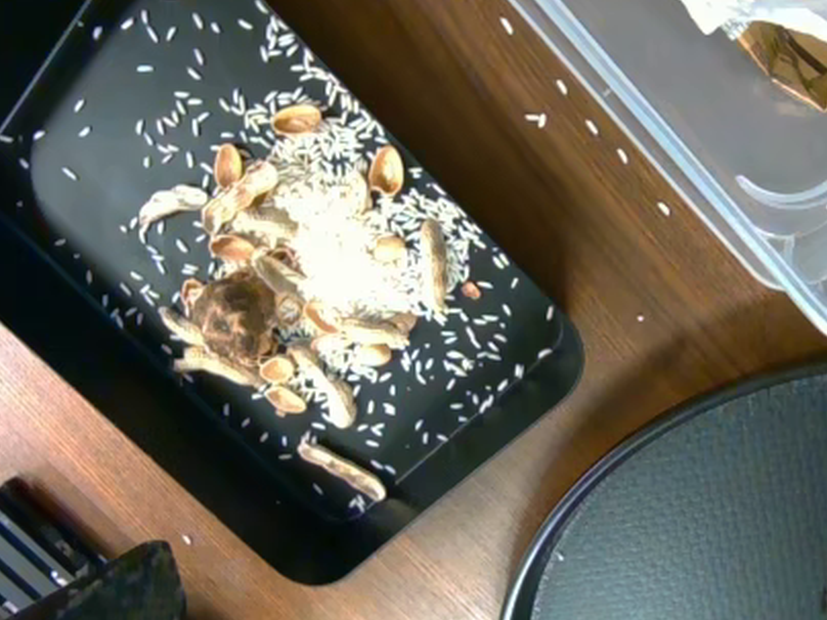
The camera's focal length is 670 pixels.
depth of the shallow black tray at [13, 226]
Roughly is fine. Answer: 0.32 metres or so.
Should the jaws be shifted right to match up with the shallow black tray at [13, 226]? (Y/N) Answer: N
